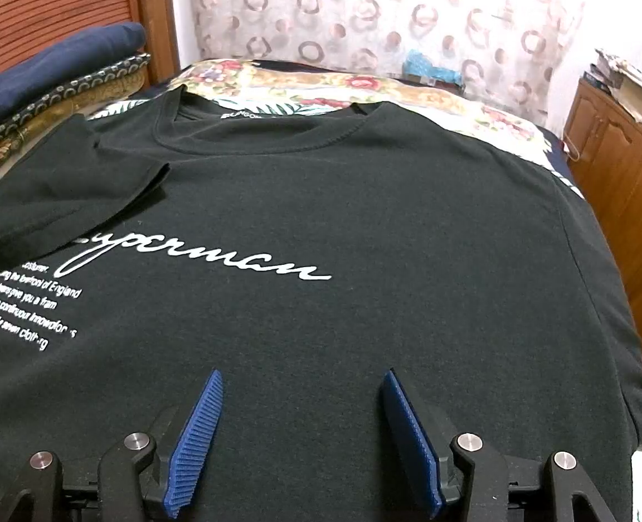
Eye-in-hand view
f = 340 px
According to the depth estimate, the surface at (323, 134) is 0.243 metres from the camera.
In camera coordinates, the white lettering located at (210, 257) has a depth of 0.162 metres.
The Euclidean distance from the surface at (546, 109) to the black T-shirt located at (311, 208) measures 2.044 metres.
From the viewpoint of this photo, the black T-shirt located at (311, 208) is 0.189 metres away.
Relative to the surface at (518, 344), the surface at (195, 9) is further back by 1.503 metres.
